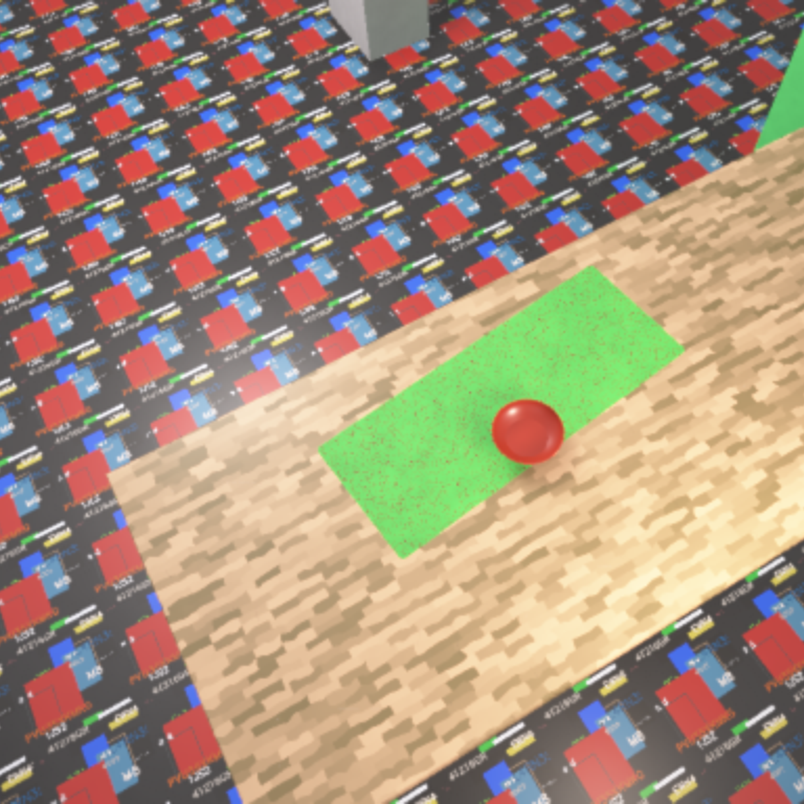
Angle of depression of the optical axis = 61 degrees
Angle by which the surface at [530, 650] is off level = 0 degrees
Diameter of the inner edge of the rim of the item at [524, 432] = 3.9 in
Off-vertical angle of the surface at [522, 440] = 89 degrees
